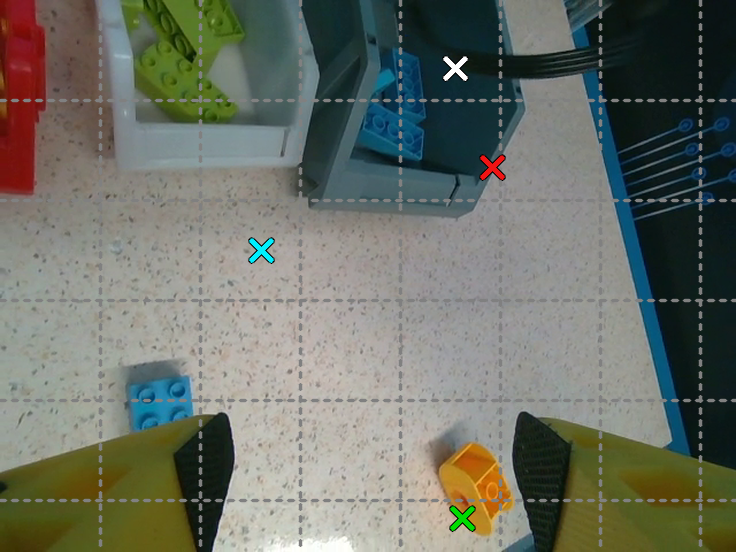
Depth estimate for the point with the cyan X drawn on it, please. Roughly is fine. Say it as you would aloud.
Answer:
Thirty-two centimetres
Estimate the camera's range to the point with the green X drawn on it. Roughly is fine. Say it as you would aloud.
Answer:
Thirty-six centimetres
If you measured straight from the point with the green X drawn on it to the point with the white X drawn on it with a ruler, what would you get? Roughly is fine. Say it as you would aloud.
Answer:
Thirty-eight centimetres
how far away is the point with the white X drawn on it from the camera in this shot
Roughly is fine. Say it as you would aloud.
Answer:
Thirty-nine centimetres
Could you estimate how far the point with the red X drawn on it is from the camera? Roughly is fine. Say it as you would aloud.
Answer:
Thirty-eight centimetres
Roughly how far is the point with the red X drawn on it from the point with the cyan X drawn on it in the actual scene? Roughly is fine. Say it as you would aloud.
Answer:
Twenty centimetres
